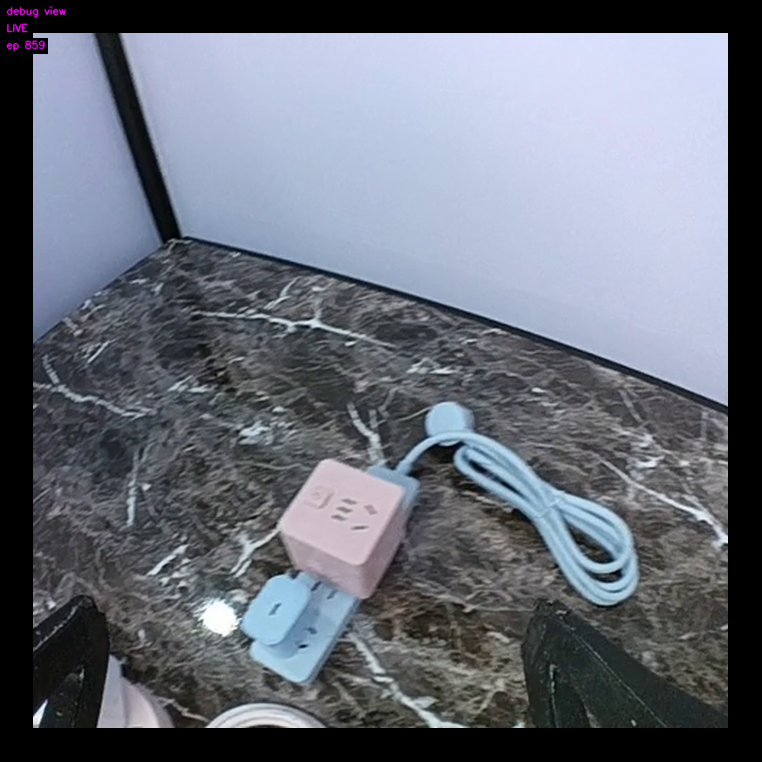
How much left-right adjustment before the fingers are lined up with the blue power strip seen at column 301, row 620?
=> left 0.010m
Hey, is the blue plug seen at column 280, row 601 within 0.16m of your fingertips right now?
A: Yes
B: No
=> B
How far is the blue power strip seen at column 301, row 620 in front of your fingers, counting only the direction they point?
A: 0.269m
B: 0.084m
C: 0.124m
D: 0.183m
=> C
